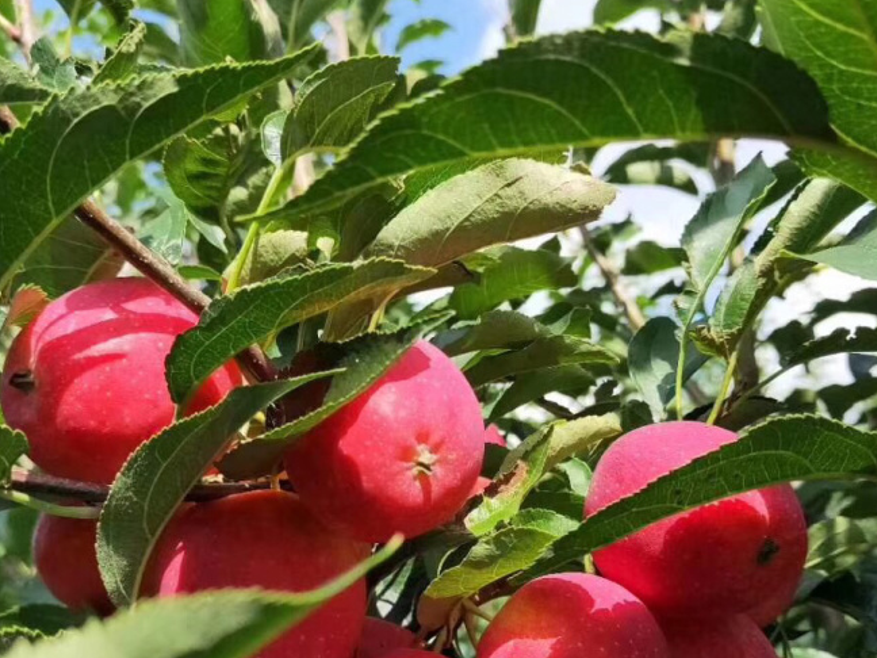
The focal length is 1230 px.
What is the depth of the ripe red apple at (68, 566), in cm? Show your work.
Edge pixels: (59, 515), (80, 613)
True size ≈ 2.1 cm
Size in the image = √((80 - 59)² + (613 - 515)²) = 100 px
Distance = focal length · true size / size in the image = 1230 · 2.1 / 100 = 25.8 cm
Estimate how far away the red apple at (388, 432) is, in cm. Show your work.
Edge pixels: (316, 513), (471, 386)
True size ≈ 3.7 cm
Size in the image = √((471 - 316)² + (513 - 386)²) = 200 px
Distance = focal length · true size / size in the image = 1230 · 3.7 / 200 = 22.8 cm
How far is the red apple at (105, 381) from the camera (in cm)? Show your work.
Edge pixels: (28, 450), (199, 319)
True size ≈ 4.0 cm
Size in the image = √((199 - 28)² + (450 - 319)²) = 215 px
Distance = focal length · true size / size in the image = 1230 · 4.0 / 215 = 22.9 cm
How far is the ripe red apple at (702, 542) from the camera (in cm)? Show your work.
Edge pixels: (584, 512), (803, 512)
True size ≈ 4.3 cm
Size in the image = 803 - 584 = 219 px
Distance = focal length · true size / size in the image = 1230 · 4.3 / 219 = 24.2 cm
